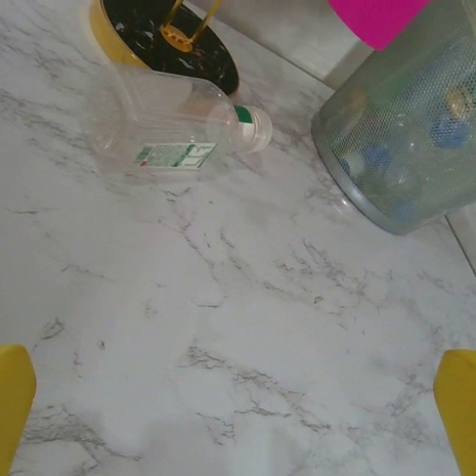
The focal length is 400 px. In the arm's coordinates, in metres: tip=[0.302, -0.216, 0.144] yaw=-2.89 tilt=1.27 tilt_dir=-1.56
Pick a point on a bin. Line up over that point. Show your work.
Bin: pixel (416, 164)
Spot straight below the gripper: (56, 454)
Offset right in the picture ~ 0.273 m
Offset up in the picture ~ 0.304 m
Picture right, in the arm's axes = (cos(yaw), sin(yaw)) = (cos(-2.89), sin(-2.89)) = (-0.969, -0.249)
Picture up, in the arm's axes = (-sin(yaw), cos(yaw)) = (0.249, -0.969)
Move = offset right * picture right + offset up * picture up = 0.273 * (-0.969, -0.249) + 0.304 * (0.249, -0.969) = (-0.189, -0.363) m
Goal = tip + move = (0.302, -0.216) + (-0.189, -0.363) = (0.113, -0.579) m
Distance to move = sqrt((-0.189)**2 + (-0.363)**2) = 0.409 m
Lined up before the move (within 0.02 m)? 0.409 >= 0.02, so no
